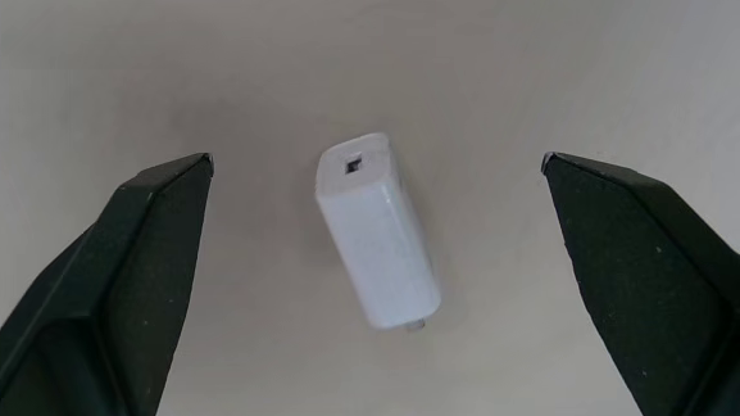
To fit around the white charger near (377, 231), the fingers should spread 0.023 metres.
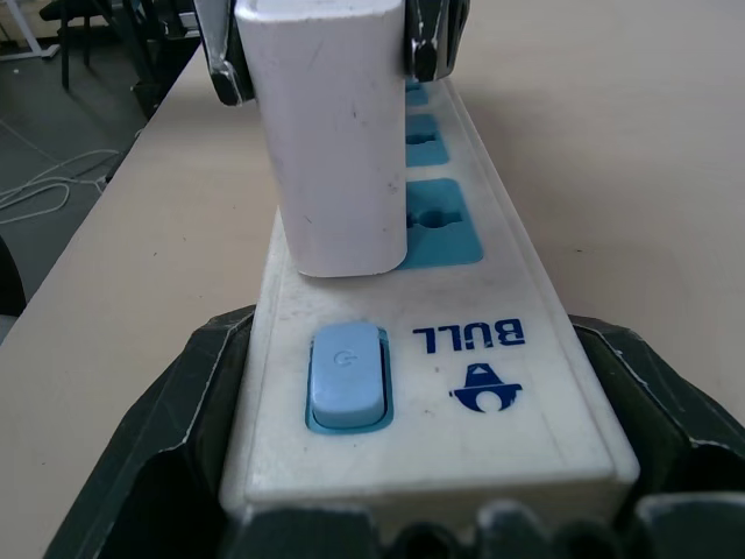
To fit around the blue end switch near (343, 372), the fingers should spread 0.013 metres.
